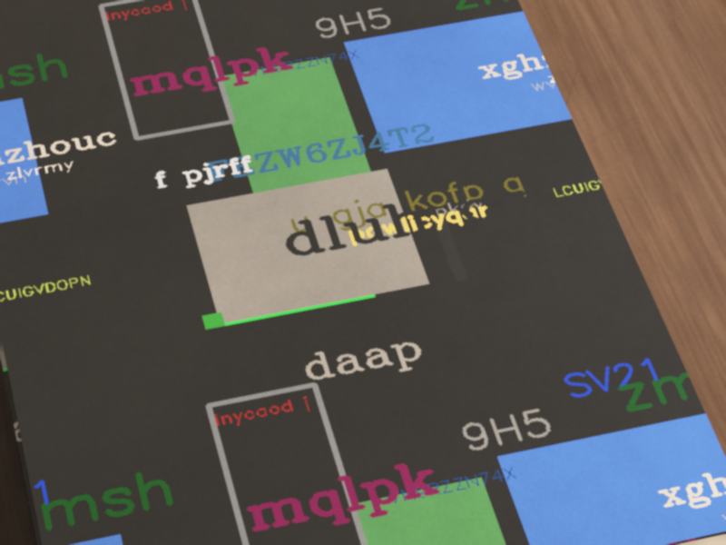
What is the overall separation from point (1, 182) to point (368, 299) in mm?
99

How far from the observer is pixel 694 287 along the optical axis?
58.9 cm

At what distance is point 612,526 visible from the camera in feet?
1.63

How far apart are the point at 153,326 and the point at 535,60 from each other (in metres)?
0.13

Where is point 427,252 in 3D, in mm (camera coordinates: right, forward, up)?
(16, 551, 5)

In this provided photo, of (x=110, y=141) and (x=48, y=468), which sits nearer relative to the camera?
(x=48, y=468)

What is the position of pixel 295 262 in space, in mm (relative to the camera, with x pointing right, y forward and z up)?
(-16, 549, 2)

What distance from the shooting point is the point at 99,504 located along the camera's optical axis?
0.50m

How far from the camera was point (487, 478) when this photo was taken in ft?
1.66

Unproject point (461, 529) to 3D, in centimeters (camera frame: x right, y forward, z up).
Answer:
(2.1, 49.7, -5.6)

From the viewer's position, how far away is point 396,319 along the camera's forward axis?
0.54 m

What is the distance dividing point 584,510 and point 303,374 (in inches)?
2.87

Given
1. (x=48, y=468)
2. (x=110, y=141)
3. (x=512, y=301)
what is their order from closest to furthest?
(x=48, y=468) → (x=512, y=301) → (x=110, y=141)

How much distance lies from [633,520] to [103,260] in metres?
0.14

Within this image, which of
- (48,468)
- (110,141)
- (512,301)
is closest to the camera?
(48,468)

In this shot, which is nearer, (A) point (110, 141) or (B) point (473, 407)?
(B) point (473, 407)

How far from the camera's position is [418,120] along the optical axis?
1.908ft

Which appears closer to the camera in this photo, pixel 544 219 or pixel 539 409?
pixel 539 409

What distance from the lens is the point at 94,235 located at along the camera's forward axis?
0.56 m

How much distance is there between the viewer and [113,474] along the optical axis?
50.7 centimetres

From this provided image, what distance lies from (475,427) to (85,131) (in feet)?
0.44

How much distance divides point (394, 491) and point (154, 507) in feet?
0.17

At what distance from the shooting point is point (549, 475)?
50.6 cm
